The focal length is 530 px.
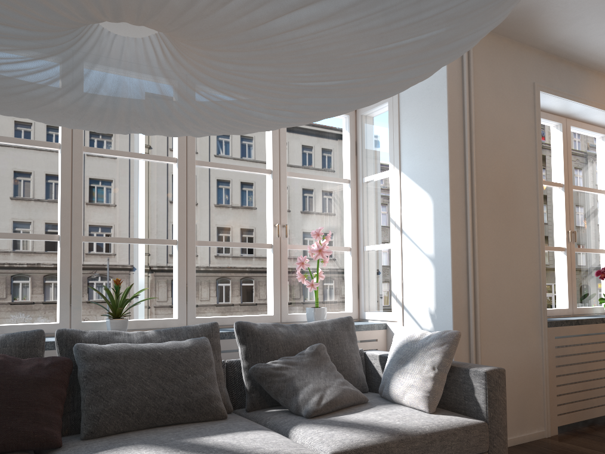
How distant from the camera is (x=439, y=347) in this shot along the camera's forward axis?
272 cm

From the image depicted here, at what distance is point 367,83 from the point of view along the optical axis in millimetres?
1079

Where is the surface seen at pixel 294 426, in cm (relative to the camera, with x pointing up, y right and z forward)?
(-92, -4, 237)

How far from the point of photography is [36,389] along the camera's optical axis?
213 centimetres

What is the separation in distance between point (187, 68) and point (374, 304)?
30301mm

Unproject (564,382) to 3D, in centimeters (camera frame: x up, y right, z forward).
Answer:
(-113, 191, 377)

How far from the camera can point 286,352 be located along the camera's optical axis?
2.91m

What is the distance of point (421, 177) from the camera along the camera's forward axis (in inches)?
141

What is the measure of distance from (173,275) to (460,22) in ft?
114

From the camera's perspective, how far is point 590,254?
47052 millimetres

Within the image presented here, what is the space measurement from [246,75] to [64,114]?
18.6 inches

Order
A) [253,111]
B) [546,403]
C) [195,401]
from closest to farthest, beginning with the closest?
[253,111]
[195,401]
[546,403]

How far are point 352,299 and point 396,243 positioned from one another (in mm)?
602

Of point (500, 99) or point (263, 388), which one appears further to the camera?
point (500, 99)

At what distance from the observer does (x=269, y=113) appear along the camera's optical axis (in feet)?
3.92

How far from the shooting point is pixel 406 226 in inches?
145

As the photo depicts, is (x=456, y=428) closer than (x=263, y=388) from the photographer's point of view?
Yes

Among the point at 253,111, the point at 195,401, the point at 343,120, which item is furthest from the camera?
the point at 343,120

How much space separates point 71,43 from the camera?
0.95m

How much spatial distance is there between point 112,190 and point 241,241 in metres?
14.4

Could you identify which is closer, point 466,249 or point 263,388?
point 263,388

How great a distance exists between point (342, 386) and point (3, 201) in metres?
57.6

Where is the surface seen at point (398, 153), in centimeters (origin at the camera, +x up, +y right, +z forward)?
(52, 68, 379)
